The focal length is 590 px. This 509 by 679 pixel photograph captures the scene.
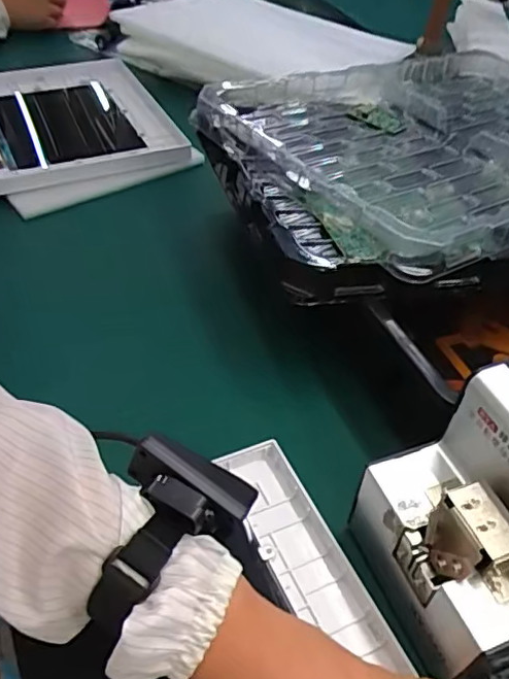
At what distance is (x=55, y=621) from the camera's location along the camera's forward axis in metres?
0.272

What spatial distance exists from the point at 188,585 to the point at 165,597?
0.046ft

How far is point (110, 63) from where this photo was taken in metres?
1.195

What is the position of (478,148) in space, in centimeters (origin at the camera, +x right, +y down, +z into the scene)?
(24.2, -20.3, 65.4)

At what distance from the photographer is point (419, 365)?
0.432m

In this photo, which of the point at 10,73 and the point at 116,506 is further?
the point at 10,73

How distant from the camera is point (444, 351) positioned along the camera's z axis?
0.577 meters

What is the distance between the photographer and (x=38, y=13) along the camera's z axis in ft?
4.956

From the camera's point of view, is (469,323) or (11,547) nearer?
(11,547)

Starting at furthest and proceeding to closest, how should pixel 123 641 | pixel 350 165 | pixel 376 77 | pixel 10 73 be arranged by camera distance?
pixel 10 73
pixel 376 77
pixel 350 165
pixel 123 641

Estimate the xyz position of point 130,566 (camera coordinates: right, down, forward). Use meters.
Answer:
(-0.060, 0.109, 0.273)

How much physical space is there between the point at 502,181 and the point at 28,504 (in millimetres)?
547

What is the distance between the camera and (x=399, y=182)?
1.940 feet

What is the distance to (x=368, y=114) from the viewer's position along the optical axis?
2.329ft

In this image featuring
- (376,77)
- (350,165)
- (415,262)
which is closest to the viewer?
(415,262)

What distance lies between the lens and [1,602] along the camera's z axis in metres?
0.255

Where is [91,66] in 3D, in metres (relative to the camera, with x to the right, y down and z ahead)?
(-0.317, -0.525, 1.204)

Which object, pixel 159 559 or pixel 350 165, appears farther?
pixel 350 165

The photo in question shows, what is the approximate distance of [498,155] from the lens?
64.1 cm

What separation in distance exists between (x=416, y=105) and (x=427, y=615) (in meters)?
0.595

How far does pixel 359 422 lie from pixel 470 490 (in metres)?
0.363

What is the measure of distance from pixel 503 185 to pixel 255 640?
51.5 centimetres

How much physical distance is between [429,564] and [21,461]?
8.95 inches
